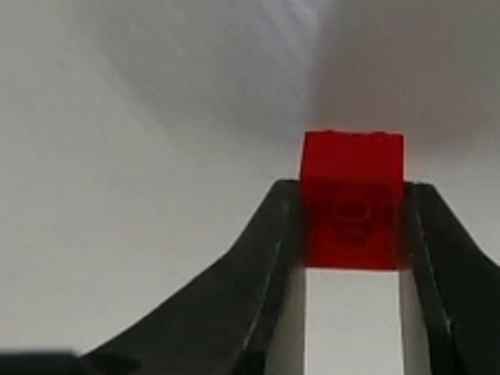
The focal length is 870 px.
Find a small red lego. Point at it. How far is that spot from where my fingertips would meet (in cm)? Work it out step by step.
Where the fingertips would meet: pixel (352, 206), depth ≈ 14.9 cm
Small red lego: pixel (349, 169), depth ≈ 13.5 cm
Forward = object depth - fingertip depth = 13.5 - 14.9 = -1.4 cm
Right of the fingertips ≈ 0.0 cm
Down from the fingertips ≈ -0.8 cm
Distance = sqrt(forward^2 + right^2 + down^2) = sqrt((-1.4)^2 + 0.0^2 + (-0.8)^2) = 1.6 cm
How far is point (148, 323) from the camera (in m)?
0.088
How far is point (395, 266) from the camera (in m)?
0.138
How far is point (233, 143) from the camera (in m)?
0.168
